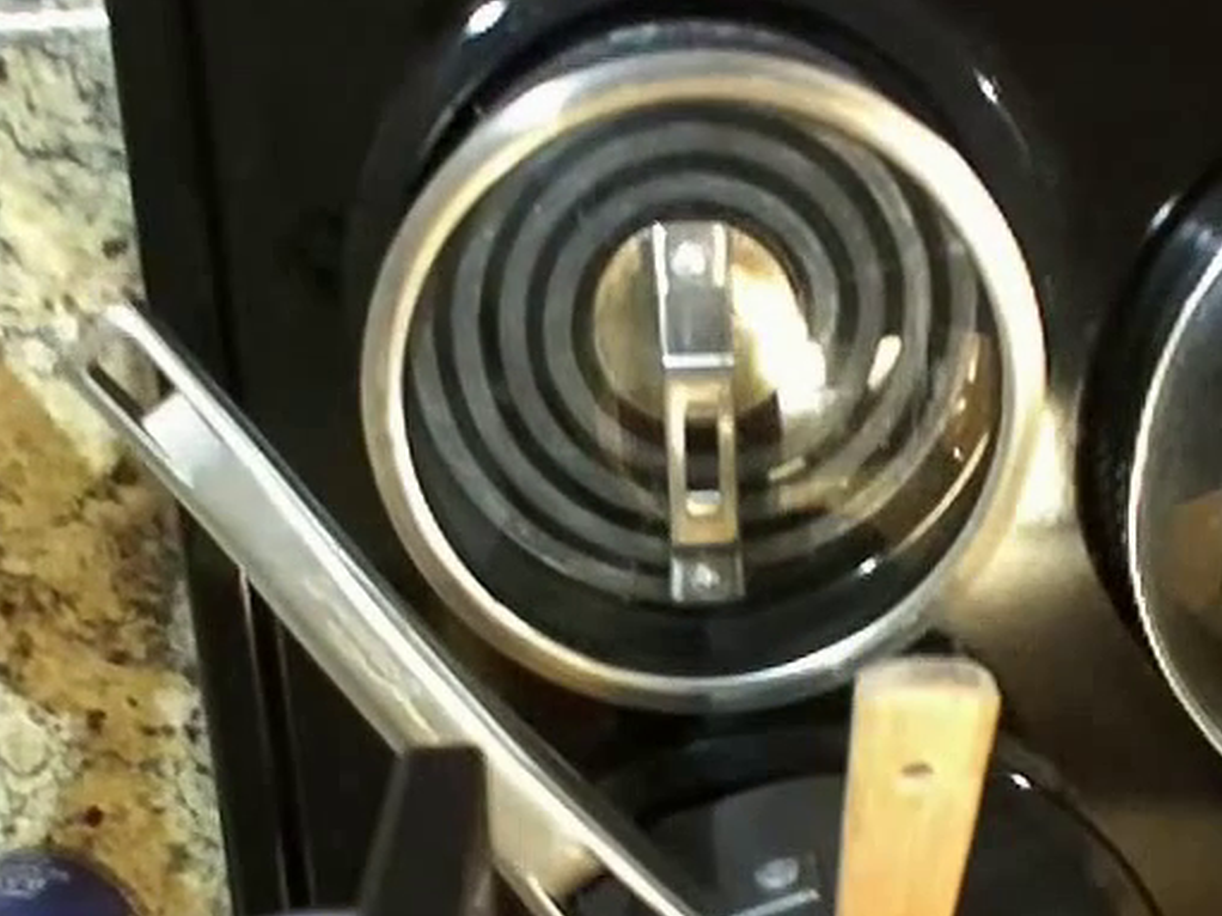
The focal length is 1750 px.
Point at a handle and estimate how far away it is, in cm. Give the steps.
Location: (565, 838)
Edges: (105, 316), (587, 880)
Apparent size = sqrt((587 - 105)^2 + (880 - 316)^2) = 742 px
Real size ≈ 16.0 cm
Depth = focal length * real size / apparent size = 1750 * 16.0 / 742 = 37.7 cm
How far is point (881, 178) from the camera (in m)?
0.438
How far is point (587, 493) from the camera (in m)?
0.468
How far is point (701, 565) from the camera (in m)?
0.460
